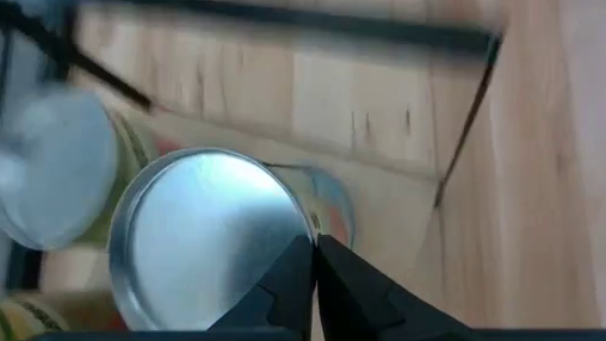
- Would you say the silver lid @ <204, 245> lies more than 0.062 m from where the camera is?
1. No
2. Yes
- 2.
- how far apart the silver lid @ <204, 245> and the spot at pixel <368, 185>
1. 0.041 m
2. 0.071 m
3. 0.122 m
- 3.
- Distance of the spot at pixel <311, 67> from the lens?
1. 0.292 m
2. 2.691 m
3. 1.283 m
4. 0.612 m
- 1.
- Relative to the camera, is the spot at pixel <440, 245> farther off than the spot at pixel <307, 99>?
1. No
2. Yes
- 1.
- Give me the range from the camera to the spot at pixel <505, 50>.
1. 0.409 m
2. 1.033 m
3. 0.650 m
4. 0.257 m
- 4.
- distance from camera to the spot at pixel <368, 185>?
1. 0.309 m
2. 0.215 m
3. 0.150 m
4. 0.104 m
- 2.
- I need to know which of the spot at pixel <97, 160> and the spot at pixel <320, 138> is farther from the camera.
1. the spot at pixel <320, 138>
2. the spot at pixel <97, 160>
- 1.
